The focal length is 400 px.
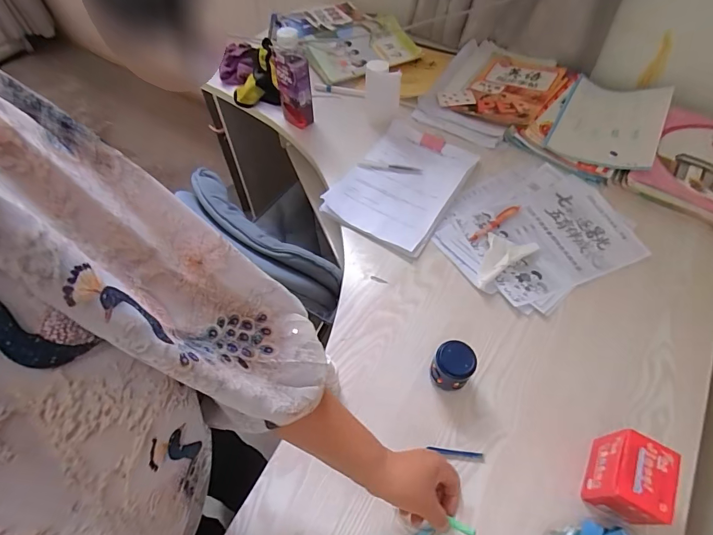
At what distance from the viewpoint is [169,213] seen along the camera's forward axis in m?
0.297

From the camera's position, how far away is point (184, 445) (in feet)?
1.005

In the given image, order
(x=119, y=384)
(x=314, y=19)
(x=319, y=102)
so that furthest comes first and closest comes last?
(x=314, y=19) → (x=319, y=102) → (x=119, y=384)

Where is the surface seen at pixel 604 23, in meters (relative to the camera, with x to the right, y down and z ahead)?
(0.559, -0.550, 0.911)

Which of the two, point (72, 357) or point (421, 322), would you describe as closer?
point (72, 357)

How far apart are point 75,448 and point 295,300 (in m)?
0.218

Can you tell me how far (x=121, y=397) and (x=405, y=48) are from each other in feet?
3.532

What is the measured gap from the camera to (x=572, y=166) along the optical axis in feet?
2.763

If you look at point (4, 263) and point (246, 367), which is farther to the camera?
point (246, 367)

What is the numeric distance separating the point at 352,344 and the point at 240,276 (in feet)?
1.042

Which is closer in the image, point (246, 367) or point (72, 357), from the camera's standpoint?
point (72, 357)

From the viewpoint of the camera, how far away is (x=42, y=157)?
0.682ft

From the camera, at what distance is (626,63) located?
0.961 meters

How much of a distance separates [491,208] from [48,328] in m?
0.742

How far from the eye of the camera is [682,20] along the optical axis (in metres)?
0.843

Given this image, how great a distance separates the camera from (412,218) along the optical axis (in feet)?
2.531

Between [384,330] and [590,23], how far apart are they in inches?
34.06

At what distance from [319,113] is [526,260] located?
1.906ft

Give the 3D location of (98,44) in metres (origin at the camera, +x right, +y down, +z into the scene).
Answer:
(-1.201, -1.039, 1.879)

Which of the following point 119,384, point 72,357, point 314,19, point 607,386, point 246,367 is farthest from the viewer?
point 314,19

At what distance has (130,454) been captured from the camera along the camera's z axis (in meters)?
0.249

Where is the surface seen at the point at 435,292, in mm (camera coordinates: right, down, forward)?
(137, 44, 699)

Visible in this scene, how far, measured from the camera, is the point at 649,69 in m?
0.949
